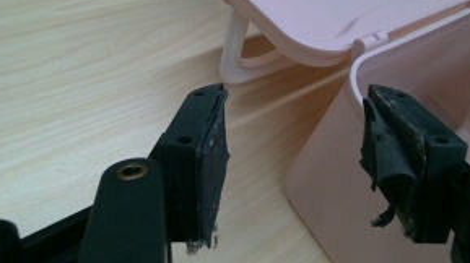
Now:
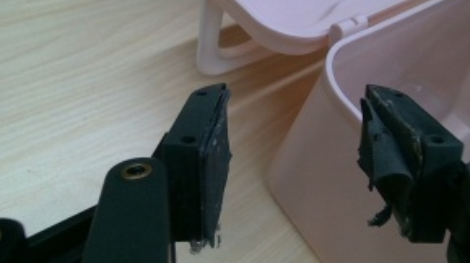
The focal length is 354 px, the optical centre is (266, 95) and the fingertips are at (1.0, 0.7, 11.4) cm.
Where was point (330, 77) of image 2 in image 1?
[355, 88]
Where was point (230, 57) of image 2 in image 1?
[252, 67]
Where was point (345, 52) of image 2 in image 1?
[366, 66]
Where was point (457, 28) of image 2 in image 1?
out of view
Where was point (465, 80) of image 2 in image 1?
out of view
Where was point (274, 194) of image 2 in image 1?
[290, 199]
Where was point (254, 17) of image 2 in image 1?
[280, 28]
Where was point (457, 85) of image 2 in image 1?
[469, 100]
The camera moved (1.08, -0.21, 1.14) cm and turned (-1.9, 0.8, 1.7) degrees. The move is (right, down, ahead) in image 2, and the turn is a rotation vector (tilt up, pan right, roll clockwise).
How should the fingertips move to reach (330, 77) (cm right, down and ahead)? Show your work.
Match in image 1: (355, 88)
Lens distortion: small
Without the rotation = (355, 88) rotated by (1.9, -0.8, -1.7) degrees = (349, 74)
Disparity in x = 349 - 330 = 19 px
Pixels from centre = 349 - 266 = 83 px
Depth = (focal length * move right - pixels from centre * move ahead) / disparity = (354 * 1.08 - 83 * 1.14) / 19 = (382.32 - 94.62) / 19 = 287.7 / 19 = 15.1 cm
Right of the camera = (x - centre x) * depth / focal length = (330 - 266) * 15.1 / 354 = 2.7 cm
Down from the camera = (y - centre y) * depth / focal length = (77 - 95) * 15.1 / 354 = -0.8 cm
Offset = (right, down, depth) - fingertips = (2.7, -0.8, 15.1) - (1.0, 0.7, 11.4) = (1.7, -1.5, 3.7) cm
Is that point where the fingertips would close? no
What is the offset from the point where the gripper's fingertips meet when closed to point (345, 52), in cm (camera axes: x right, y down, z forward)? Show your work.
Match in image 1: (366, 66)
Lens distortion: small
Without the rotation = (366, 66) rotated by (1.9, -0.8, -1.7) degrees = (360, 51)
Disparity in x = 360 - 345 = 15 px
Pixels from centre = 360 - 266 = 94 px
Depth = (focal length * move right - pixels from centre * move ahead) / disparity = (354 * 1.08 - 94 * 1.14) / 15 = (382.32 - 107.16) / 15 = 275.16 / 15 = 18.3 cm
Right of the camera = (x - centre x) * depth / focal length = (345 - 266) * 18.3 / 354 = 4.1 cm
Down from the camera = (y - centre y) * depth / focal length = (52 - 95) * 18.3 / 354 = -2.2 cm
Offset = (right, down, depth) - fingertips = (4.1, -2.2, 18.3) - (1.0, 0.7, 11.4) = (3.1, -2.9, 6.9) cm
Is that point where the fingertips would close? no
